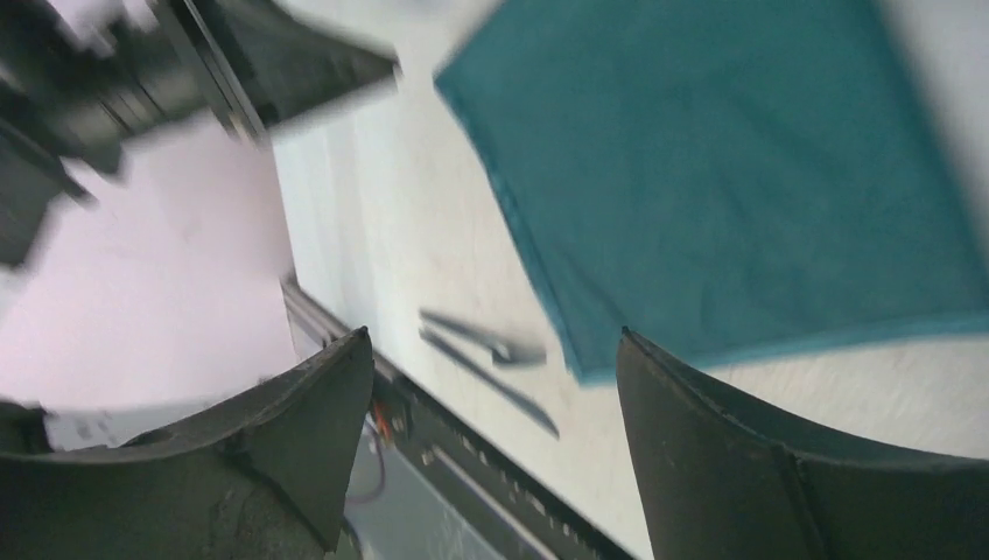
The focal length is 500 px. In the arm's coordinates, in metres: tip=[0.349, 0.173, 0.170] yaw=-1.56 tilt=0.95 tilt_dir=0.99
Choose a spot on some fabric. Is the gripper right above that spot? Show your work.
Fabric: pixel (726, 189)
Going straight down, the gripper lands at: (739, 229)
Gap right in the image ≈ -0.010 m
Gap up in the image ≈ 0.017 m
Image right, in the arm's axes = (cos(yaw), sin(yaw)) = (cos(-1.56), sin(-1.56)) = (0.011, -1.000)
Image up, in the arm's axes = (-sin(yaw), cos(yaw)) = (1.000, 0.011)
Move = gap right × image right + gap up × image up = -0.010 × (0.011, -1.000) + 0.017 × (1.000, 0.011) = (0.017, 0.010) m
Target = tip + move = (0.349, 0.173) + (0.017, 0.010) = (0.366, 0.183) m
Length of the move = √(0.017² + 0.010²) = 0.01972 m
Lined up (within 0.02 m)? 0.01972 < 0.02, so yes
